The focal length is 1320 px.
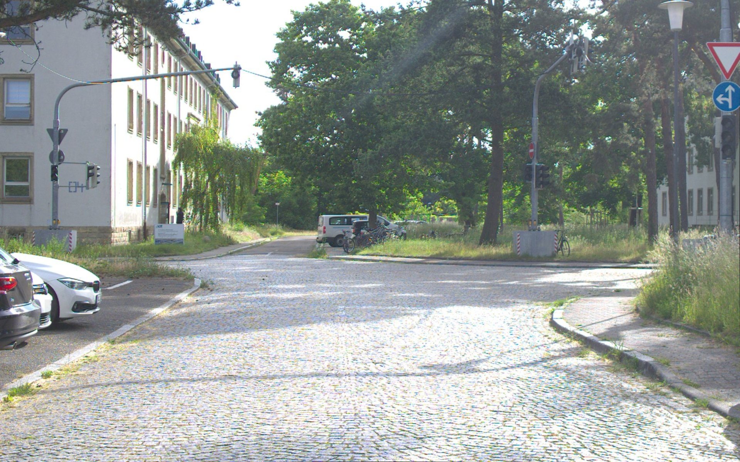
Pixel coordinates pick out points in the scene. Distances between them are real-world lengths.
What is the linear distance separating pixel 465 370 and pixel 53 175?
47.3 metres

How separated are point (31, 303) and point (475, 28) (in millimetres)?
40780

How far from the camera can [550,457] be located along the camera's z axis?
8.71 metres

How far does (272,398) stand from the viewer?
11.4 meters

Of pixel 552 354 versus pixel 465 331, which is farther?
pixel 465 331

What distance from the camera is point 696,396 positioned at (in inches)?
471

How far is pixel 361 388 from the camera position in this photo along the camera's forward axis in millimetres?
12063

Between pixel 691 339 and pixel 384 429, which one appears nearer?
pixel 384 429

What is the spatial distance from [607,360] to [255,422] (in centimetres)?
642

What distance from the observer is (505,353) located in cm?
1564

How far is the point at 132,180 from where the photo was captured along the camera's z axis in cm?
6049

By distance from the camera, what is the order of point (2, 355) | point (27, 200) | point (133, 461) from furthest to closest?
point (27, 200), point (2, 355), point (133, 461)

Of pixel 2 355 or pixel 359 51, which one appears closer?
pixel 2 355

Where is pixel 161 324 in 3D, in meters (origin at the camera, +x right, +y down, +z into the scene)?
(-3.21, 1.53, 20.60)

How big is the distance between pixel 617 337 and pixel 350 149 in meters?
49.3

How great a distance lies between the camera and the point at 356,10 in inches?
2699

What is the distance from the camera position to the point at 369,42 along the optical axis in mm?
68360

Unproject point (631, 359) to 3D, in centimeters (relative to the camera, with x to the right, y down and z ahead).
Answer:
(291, 145, 1454)

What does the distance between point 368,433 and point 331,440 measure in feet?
1.79

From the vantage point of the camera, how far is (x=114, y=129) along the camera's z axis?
58478 millimetres

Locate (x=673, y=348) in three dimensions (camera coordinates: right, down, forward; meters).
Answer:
(3.59, 1.42, 15.51)

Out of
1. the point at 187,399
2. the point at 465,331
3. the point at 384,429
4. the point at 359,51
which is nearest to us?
the point at 384,429

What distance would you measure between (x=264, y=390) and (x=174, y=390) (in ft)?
2.73
